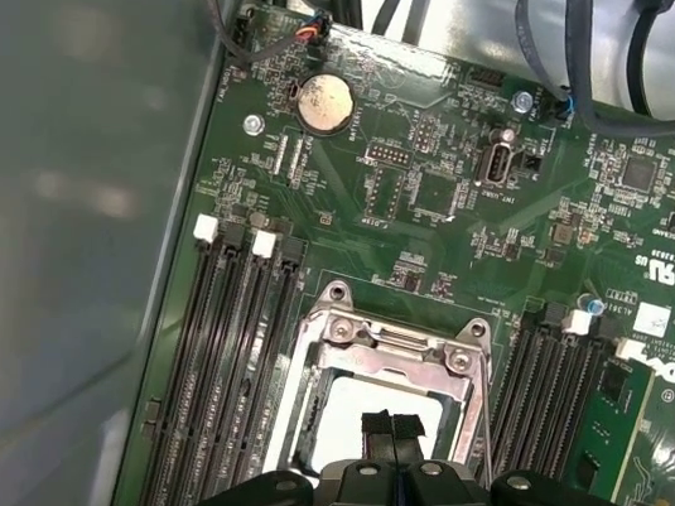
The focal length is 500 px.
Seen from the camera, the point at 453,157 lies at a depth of 7 in.
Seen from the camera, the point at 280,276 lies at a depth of 7 in.
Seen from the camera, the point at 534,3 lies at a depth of 8 in.
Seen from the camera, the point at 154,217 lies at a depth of 7 in.
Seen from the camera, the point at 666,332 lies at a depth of 8 in.
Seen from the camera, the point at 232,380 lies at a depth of 8 in.
